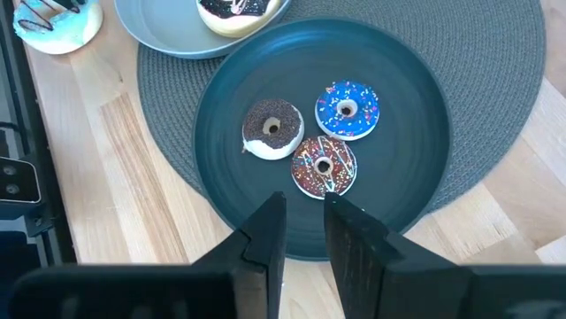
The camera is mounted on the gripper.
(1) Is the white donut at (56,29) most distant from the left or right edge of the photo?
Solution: right
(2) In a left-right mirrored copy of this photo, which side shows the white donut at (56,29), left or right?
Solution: right
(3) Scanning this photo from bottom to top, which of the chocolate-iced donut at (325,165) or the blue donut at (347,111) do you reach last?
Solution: the blue donut
